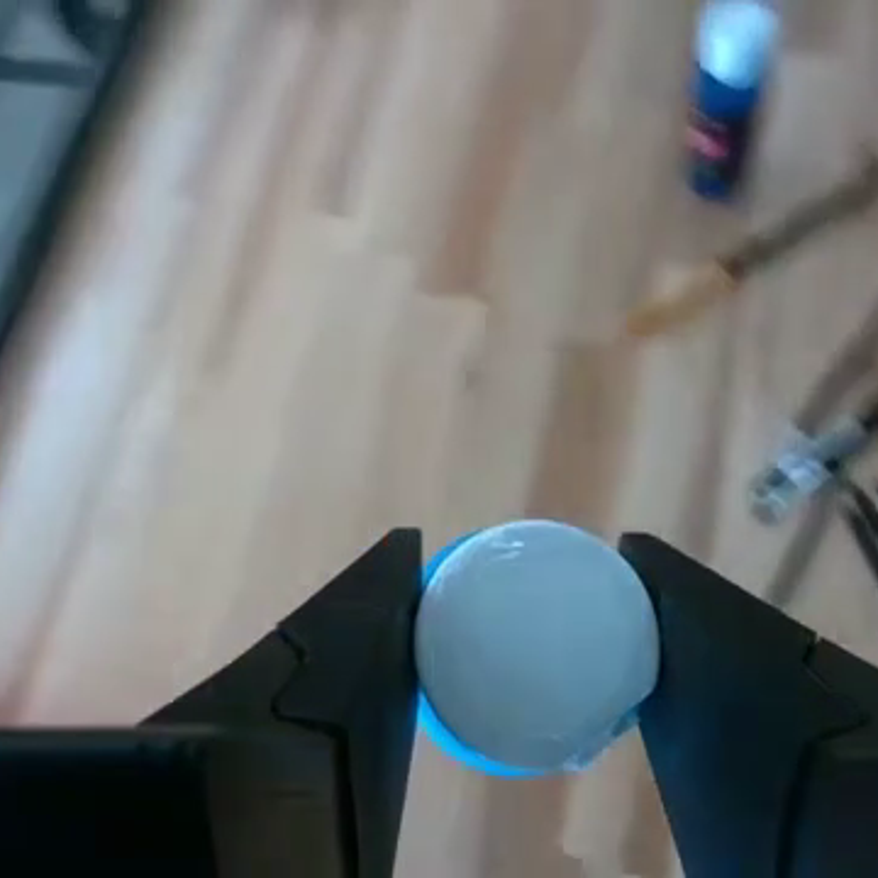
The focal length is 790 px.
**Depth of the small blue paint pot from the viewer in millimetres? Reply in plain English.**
85 mm from the camera.

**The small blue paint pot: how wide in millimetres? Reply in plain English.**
About 27 mm across.

